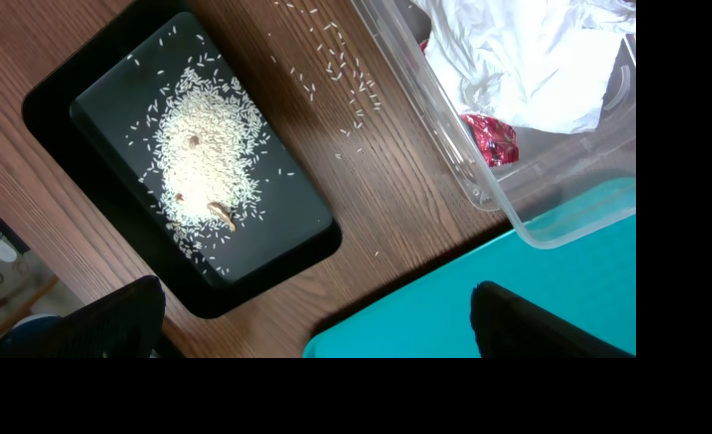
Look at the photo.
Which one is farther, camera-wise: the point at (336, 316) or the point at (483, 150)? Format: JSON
{"result": "point at (336, 316)"}
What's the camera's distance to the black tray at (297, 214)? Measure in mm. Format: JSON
{"result_mm": 338}
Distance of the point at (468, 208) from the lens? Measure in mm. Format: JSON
{"result_mm": 329}
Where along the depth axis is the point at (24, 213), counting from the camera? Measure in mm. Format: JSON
{"result_mm": 355}
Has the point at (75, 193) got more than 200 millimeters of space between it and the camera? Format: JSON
{"result": true}
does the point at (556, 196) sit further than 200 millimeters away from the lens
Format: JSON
{"result": true}
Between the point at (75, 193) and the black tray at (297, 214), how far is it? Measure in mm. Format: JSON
{"result_mm": 242}
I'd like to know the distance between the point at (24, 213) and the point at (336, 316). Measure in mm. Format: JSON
{"result_mm": 369}
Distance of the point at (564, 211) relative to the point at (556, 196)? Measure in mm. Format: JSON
{"result_mm": 15}
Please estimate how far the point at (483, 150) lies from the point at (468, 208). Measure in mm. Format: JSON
{"result_mm": 65}
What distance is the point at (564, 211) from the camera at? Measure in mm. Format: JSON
{"result_mm": 304}
